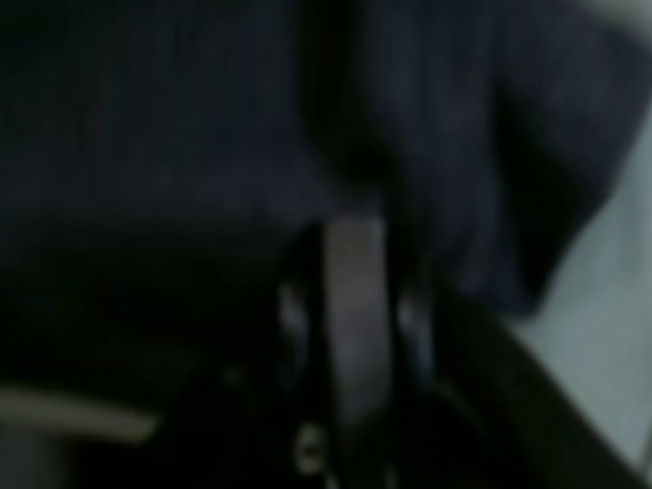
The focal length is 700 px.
Q1. what is distance of the point at (615, 172) to the camera
Use inches.
A1. 5.9 inches.

Q2. I'd like to know the distance between the point at (574, 383) and the point at (499, 200). Use inches.
A2. 1.9 inches.

Q3. what is distance of the point at (611, 434) to the camera
Use inches.
A3. 6.2 inches.

Q4. dist the point at (611, 434) to the point at (122, 284), in inches?
A4. 4.5 inches.

